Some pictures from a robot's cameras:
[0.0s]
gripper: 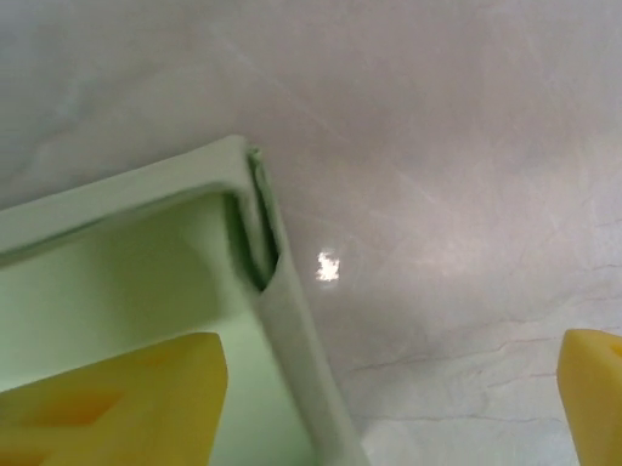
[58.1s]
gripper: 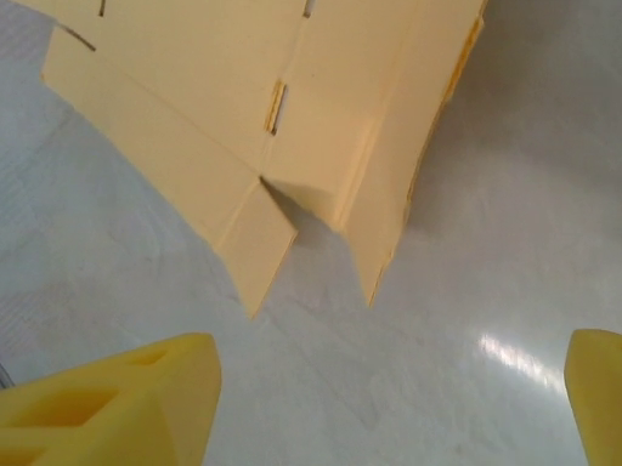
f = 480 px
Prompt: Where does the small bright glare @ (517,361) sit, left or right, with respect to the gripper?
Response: Right

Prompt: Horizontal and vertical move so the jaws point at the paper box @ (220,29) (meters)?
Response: Left 0.069 metres / up 0.040 metres

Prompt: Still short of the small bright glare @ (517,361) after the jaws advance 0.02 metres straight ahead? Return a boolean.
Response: True

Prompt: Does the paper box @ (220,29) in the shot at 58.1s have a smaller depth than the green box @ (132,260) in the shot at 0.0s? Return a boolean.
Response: False

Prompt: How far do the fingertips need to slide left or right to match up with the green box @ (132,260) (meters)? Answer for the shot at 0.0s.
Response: Left 0.047 metres

